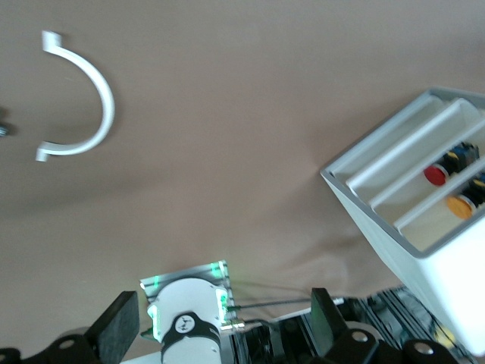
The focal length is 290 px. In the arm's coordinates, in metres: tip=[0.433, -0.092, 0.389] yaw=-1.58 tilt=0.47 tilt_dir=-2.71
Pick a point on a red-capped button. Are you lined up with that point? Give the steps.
Red-capped button: at (435, 174)
Spot straight below the gripper: (187, 111)
Gap right in the picture ≈ 0.371 m
Gap up in the picture ≈ -0.084 m
Picture right, in the arm's axes = (cos(yaw), sin(yaw)) = (cos(-1.58), sin(-1.58)) = (-0.009, -1.000)
Picture up, in the arm's axes = (-sin(yaw), cos(yaw)) = (1.000, -0.009)
Move = gap right × picture right + gap up × picture up = 0.371 × (-0.009, -1.000) + (-0.084) × (1.000, -0.009) = (-0.087, -0.370) m
Target = tip + move = (0.433, -0.092) + (-0.087, -0.370) = (0.346, -0.462) m
Distance to move = √((-0.087)² + (-0.370)²) = 0.380 m
Lined up (within 0.02 m)? 0.380 ≥ 0.02, so no
